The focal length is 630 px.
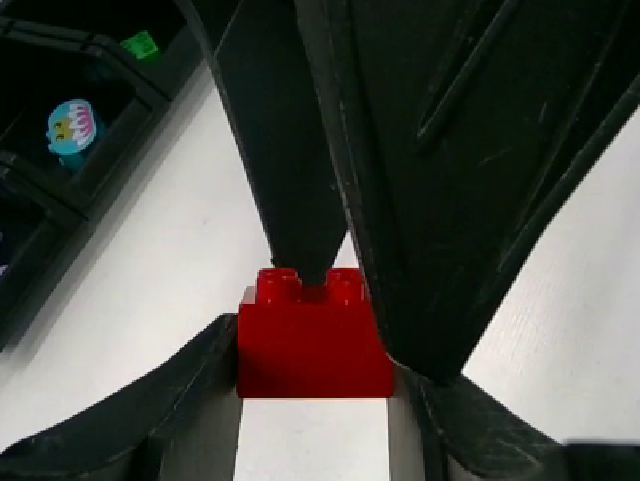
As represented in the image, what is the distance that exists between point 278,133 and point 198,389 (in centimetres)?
8.0

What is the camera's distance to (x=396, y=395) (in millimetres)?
117

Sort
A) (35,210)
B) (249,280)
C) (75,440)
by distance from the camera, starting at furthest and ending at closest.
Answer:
(35,210), (249,280), (75,440)

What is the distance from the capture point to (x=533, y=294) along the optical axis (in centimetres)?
39.2

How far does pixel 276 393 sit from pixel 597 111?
7.6 centimetres

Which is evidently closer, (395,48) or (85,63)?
(395,48)

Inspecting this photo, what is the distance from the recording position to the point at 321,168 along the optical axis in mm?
165

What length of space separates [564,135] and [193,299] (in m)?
0.379

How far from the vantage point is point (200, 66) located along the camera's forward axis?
57.7 centimetres

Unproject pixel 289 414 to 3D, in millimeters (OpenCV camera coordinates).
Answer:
(-19, 108, 384)

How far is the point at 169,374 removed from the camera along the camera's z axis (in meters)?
0.104

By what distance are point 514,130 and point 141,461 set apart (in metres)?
0.065

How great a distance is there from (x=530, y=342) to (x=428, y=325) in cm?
31.0

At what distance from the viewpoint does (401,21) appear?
0.263ft

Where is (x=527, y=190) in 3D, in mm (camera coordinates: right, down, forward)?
(30, -7, 91)

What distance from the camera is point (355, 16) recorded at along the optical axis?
78 millimetres

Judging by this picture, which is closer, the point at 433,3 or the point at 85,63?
the point at 433,3

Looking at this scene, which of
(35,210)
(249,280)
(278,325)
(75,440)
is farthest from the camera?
(35,210)

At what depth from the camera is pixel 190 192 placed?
498 millimetres

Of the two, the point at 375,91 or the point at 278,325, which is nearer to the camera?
the point at 375,91

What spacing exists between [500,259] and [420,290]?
13mm

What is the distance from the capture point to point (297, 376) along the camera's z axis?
12.2 cm

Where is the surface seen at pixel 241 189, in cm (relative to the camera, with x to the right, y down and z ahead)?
(-6.0, -3.9, 48.8)
